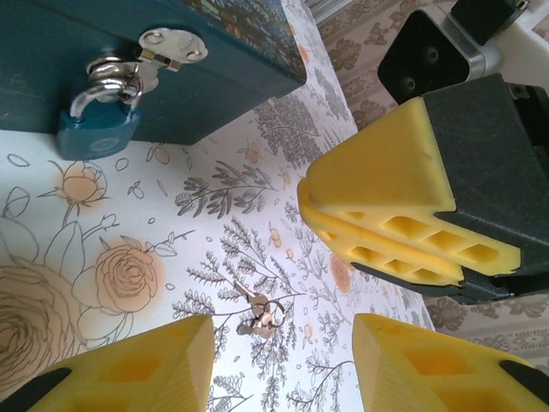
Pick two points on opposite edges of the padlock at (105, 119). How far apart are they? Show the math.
Actual size ≈ 2.6 cm
Opposite edges: (60, 118), (139, 120)
Size in pixels = √((139 − 60)² + (120 − 118)²) = 79 px
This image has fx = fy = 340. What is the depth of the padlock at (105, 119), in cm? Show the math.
Depth = focal length × actual size / size in pixels = 340 × 2.6 / 79 = 11.2 cm
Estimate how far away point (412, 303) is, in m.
0.53
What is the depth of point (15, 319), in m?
0.10
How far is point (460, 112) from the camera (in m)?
0.09
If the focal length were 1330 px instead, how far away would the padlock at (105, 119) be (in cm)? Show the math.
Depth = focal length × actual size / size in pixels = 1330 × 2.6 / 79 = 43.8 cm
